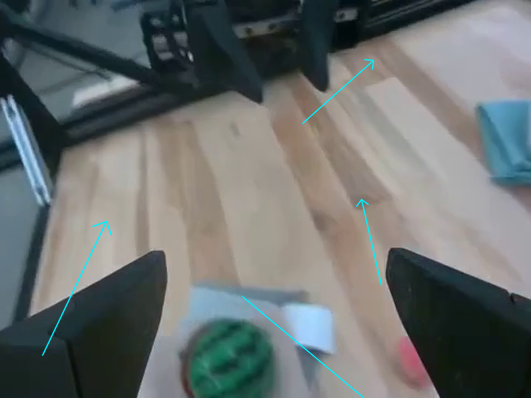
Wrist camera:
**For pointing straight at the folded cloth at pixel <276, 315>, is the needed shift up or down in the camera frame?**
Nudge it down.

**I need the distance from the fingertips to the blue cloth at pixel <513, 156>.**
32.2 cm in a straight line.

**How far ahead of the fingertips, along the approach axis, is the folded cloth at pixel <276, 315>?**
Around 13.7 cm forward.

